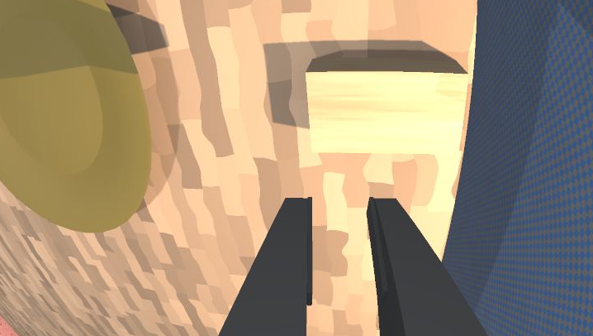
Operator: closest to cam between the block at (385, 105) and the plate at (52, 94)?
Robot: the block
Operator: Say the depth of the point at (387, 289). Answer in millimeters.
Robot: 80 millimeters
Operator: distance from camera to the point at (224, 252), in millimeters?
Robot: 281 millimeters
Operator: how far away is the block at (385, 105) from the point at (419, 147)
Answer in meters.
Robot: 0.029 meters
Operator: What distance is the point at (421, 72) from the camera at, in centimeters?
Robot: 15.3 centimeters
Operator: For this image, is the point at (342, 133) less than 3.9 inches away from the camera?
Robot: no
